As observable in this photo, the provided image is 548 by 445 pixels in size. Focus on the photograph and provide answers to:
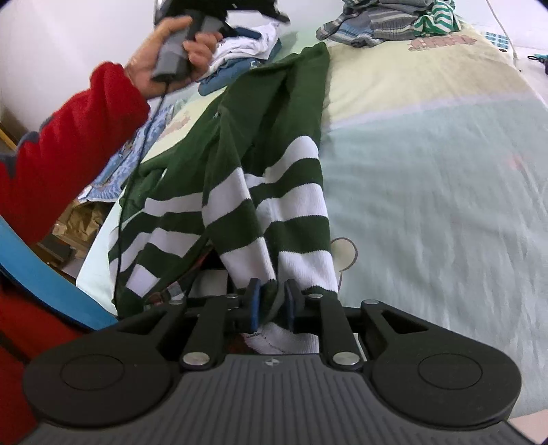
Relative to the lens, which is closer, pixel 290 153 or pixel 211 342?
pixel 211 342

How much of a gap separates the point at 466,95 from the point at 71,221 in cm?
159.7

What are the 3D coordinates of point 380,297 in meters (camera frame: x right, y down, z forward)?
(0.068, 0.048, 0.144)

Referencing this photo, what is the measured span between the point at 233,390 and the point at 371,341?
0.047 metres

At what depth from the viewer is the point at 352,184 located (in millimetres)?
206

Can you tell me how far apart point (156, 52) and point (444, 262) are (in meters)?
0.342

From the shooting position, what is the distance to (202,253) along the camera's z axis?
0.752 ft

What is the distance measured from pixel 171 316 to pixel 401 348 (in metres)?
0.070

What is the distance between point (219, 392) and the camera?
0.042m

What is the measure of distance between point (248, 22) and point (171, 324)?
32.50 inches

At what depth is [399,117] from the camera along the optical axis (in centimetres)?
22.0

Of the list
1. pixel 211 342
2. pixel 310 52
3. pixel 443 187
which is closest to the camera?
pixel 211 342

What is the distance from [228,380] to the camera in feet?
0.152

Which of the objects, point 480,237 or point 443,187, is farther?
point 443,187

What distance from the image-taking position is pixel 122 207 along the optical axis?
1.304 feet

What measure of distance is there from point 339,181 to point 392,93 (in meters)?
0.146

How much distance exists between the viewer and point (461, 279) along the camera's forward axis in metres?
0.121

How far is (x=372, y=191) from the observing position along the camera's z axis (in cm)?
19.2

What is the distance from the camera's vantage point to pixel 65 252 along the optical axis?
2306mm

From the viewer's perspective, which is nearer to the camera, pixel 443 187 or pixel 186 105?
pixel 443 187

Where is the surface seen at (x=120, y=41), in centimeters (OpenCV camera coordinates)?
(-59.5, -70.7, 67.7)

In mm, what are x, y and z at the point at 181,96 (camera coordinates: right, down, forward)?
(-366, -502, 893)

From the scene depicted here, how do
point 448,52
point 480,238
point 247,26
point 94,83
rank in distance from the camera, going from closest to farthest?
point 480,238 < point 94,83 < point 448,52 < point 247,26
